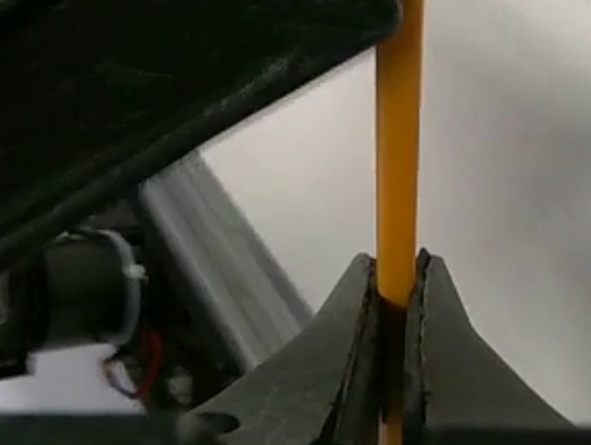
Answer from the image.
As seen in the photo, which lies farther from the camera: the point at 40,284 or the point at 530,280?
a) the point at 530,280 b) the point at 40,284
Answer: b
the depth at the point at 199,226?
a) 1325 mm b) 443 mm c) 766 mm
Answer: b
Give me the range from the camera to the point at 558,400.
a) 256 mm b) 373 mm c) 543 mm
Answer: a
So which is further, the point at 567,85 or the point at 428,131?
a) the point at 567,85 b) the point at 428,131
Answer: b
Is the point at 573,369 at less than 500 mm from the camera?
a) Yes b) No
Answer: a
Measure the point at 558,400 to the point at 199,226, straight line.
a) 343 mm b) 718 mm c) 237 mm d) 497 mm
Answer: c
